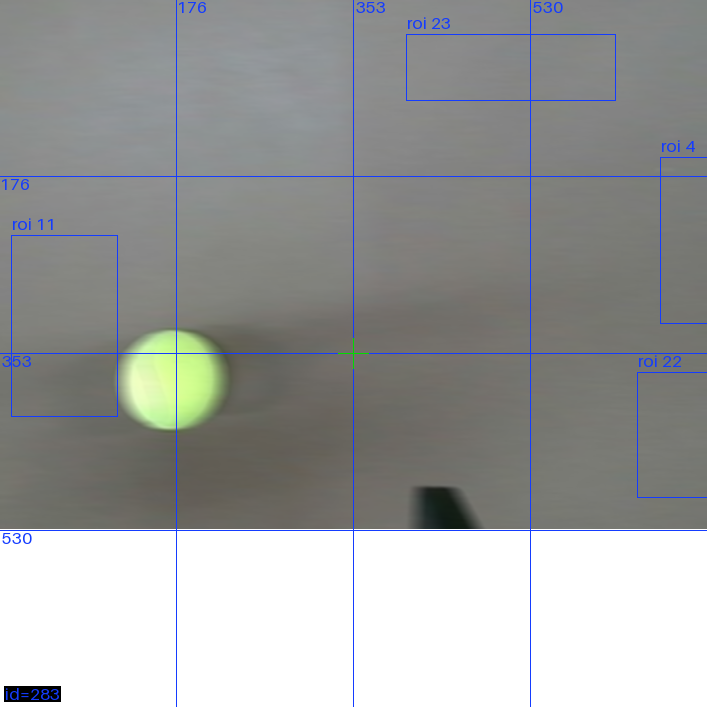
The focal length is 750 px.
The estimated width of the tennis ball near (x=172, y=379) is 6.8 centimeters.
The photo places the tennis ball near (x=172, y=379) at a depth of 48.4 centimeters.
